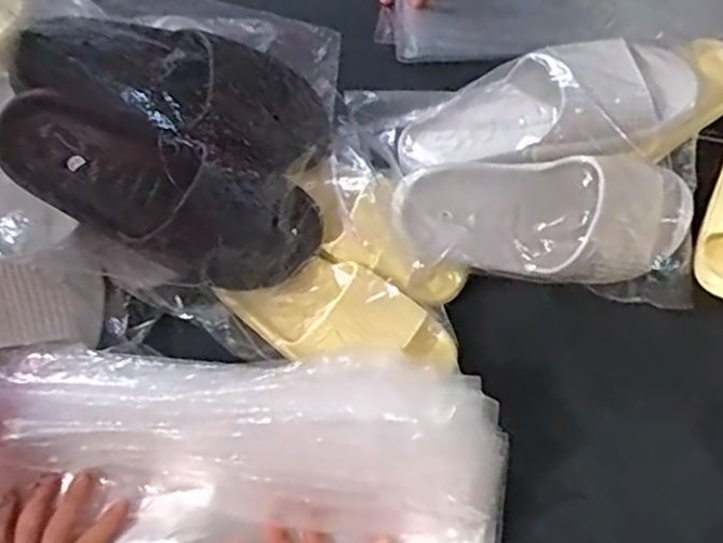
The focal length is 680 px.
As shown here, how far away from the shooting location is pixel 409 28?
2.372 ft

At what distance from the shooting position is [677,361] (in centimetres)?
59.5

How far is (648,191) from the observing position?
575mm

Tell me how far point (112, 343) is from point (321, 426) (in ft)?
0.762

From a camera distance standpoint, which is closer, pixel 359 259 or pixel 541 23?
pixel 359 259

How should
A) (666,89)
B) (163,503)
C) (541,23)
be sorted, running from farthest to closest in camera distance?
1. (541,23)
2. (666,89)
3. (163,503)

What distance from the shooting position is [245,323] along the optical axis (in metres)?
0.603

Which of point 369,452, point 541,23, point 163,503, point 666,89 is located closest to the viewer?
point 369,452

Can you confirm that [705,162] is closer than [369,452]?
No

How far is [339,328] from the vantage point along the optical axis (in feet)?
1.819

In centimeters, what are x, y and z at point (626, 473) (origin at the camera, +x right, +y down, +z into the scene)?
(22.3, 17.0, 58.0)

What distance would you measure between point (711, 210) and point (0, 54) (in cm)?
63.2

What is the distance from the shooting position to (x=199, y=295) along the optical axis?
0.587 m

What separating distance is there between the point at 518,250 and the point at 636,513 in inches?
9.44

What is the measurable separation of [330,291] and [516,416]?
19.8 cm

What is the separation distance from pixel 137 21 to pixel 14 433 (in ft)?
1.203

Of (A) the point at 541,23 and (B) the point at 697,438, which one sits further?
(A) the point at 541,23

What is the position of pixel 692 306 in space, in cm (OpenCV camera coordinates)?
(29.2, 3.1, 61.0)

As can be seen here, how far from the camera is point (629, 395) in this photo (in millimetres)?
595

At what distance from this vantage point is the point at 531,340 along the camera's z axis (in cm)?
61.5

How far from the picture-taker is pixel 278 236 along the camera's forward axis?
0.575 meters

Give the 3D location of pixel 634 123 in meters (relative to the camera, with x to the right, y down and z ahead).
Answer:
(0.232, -0.125, 0.584)

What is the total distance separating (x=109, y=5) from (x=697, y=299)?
57.4cm
